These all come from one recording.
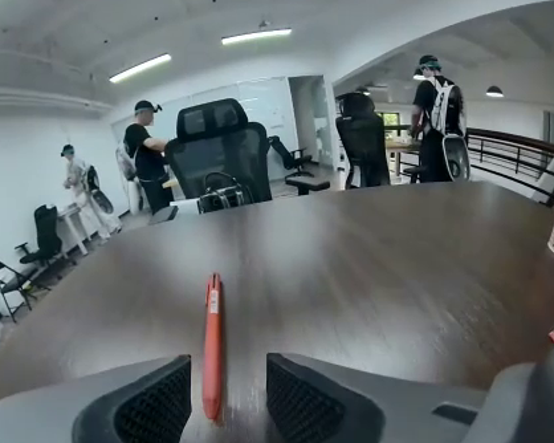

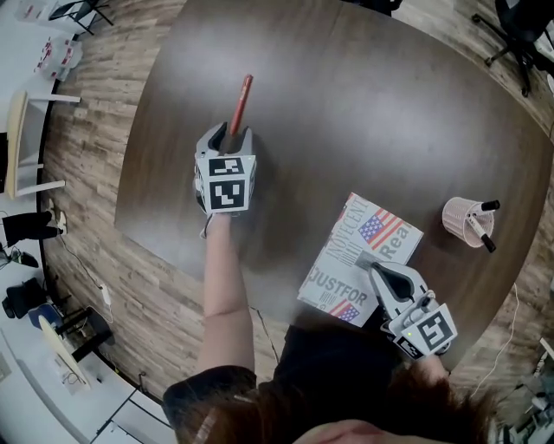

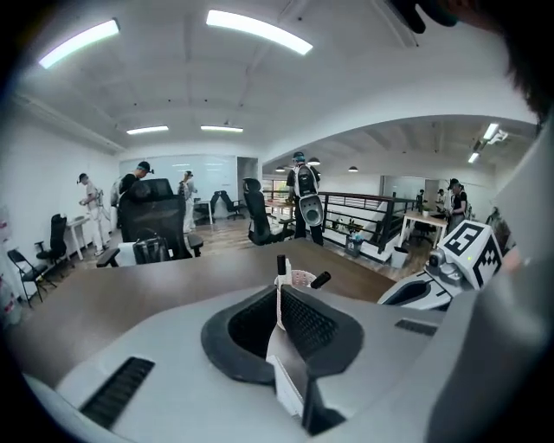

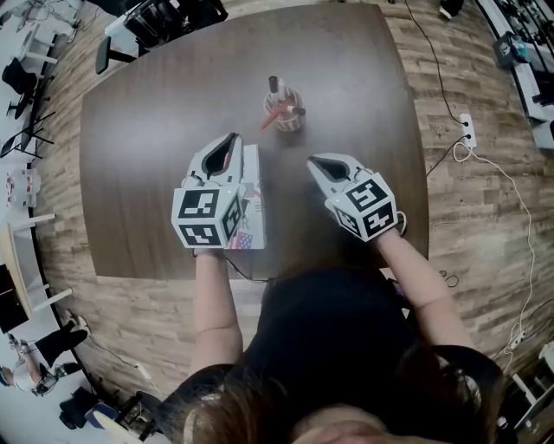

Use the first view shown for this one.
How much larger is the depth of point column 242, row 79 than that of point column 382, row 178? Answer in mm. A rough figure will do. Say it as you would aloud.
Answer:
Two thousand six hundred eighty-six millimetres
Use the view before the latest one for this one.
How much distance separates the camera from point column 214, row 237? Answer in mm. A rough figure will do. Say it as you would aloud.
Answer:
Two thousand eight hundred eighty millimetres
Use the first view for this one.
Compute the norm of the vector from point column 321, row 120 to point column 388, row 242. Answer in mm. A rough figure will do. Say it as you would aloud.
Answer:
Five thousand four hundred twenty-six millimetres
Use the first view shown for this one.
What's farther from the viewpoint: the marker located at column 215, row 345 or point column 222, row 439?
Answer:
The marker located at column 215, row 345
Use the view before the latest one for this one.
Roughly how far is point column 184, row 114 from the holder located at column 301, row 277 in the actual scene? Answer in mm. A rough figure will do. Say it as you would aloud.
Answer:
Five thousand three hundred fifty-five millimetres
